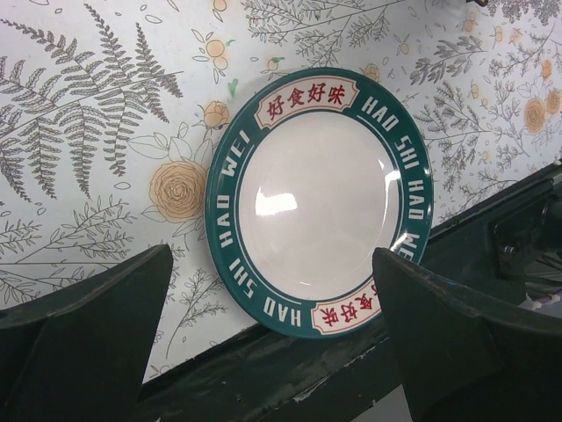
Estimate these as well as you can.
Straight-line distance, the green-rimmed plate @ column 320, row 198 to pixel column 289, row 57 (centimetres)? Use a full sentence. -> The green-rimmed plate @ column 320, row 198 and pixel column 289, row 57 are 10.9 cm apart.
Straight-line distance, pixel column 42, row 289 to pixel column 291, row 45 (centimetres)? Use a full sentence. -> Pixel column 42, row 289 and pixel column 291, row 45 are 23.2 cm apart.
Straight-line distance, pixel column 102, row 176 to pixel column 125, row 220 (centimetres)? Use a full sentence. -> Pixel column 102, row 176 and pixel column 125, row 220 are 3.0 cm apart.
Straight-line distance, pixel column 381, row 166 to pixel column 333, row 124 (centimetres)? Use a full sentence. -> Pixel column 381, row 166 and pixel column 333, row 124 are 6.0 cm apart.
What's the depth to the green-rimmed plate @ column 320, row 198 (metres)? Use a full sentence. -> From where the picture was taken, the green-rimmed plate @ column 320, row 198 is about 0.275 m away.
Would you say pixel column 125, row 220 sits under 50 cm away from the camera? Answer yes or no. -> yes
